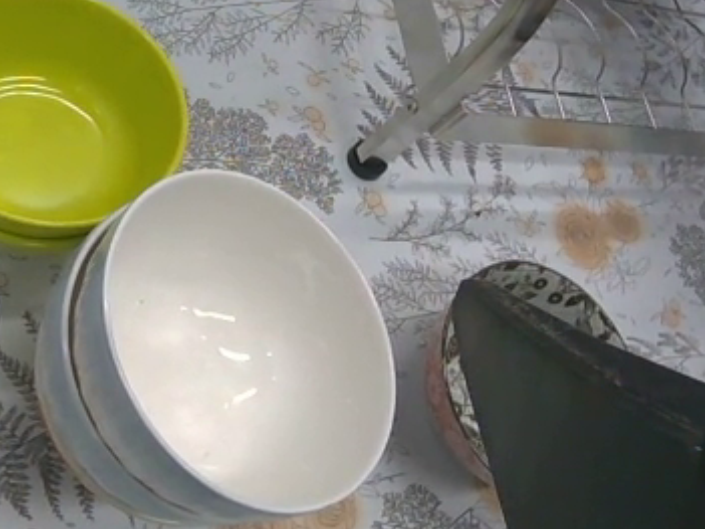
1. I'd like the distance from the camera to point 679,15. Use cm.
67.8
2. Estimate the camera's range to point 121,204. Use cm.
32.3
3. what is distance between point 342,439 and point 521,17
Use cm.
19.3
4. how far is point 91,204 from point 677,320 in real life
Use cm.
38.9
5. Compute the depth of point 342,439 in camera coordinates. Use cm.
28.0
